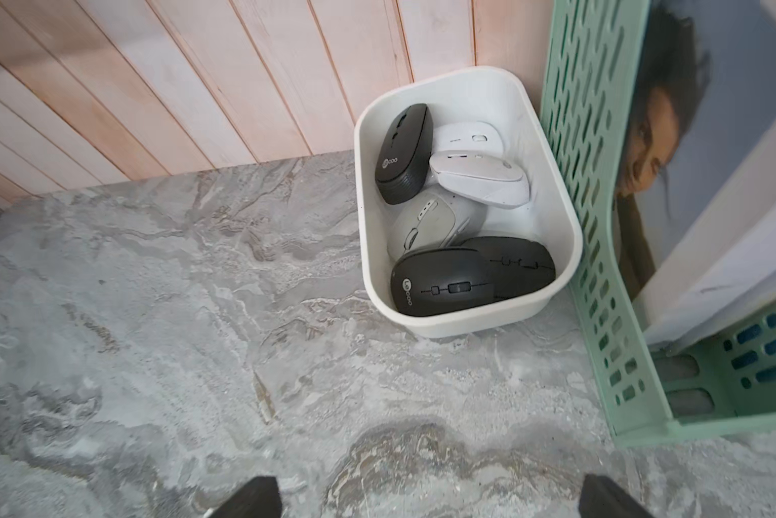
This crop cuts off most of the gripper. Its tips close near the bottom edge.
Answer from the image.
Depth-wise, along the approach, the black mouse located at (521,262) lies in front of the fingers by 8.3 inches.
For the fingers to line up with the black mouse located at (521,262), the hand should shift 2.9 inches to the right.
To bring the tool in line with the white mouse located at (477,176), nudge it right.
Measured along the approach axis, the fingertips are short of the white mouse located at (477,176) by 9.9 inches.
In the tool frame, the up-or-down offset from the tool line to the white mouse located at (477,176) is 1.8 inches up.
